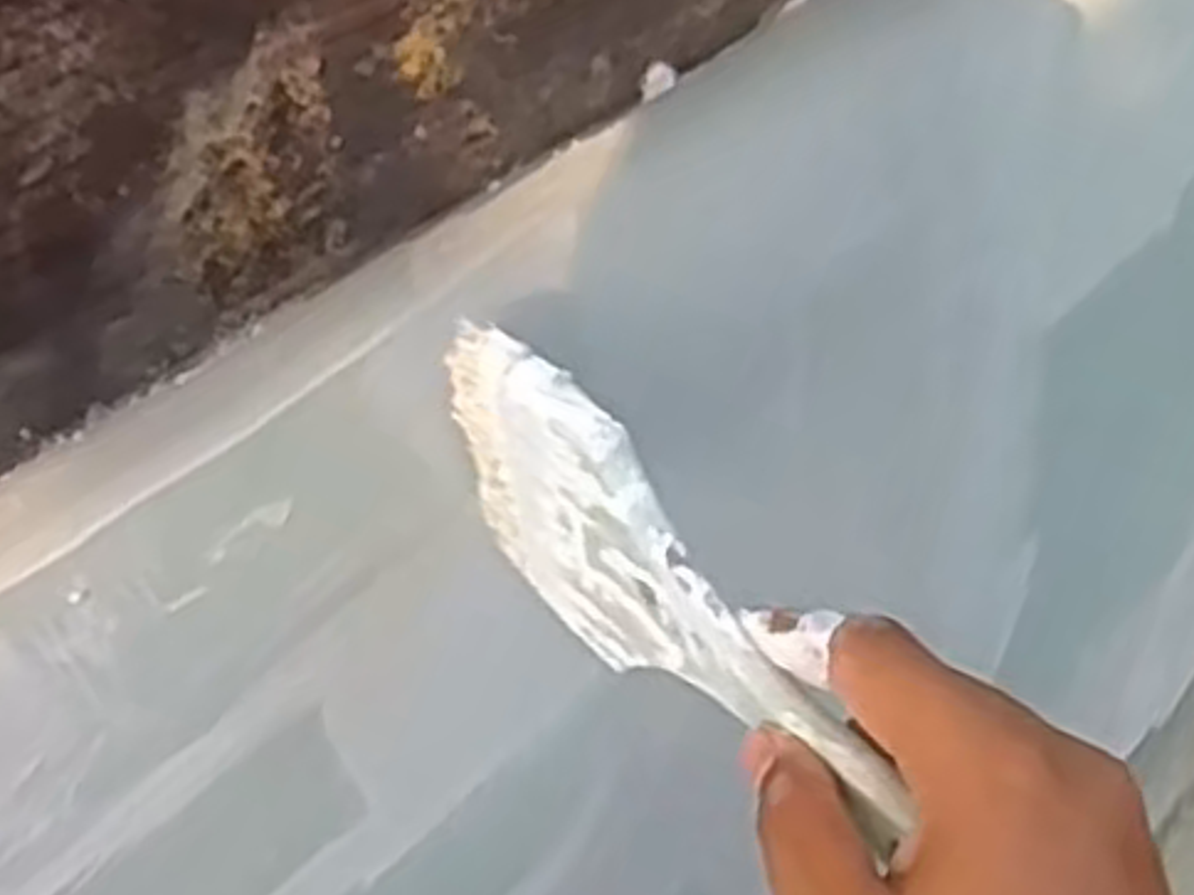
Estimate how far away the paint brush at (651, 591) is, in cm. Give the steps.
Opposite edges: (460, 323), (883, 863)
Real span across the view ≈ 16.9 cm
Span in pixels = sqrt((883 - 460)^2 + (863 - 323)^2) = 686 px
Focal length ≈ 1560 px
Depth = focal length * real span / span in pixels = 1560 * 16.9 / 686 = 38.4 cm
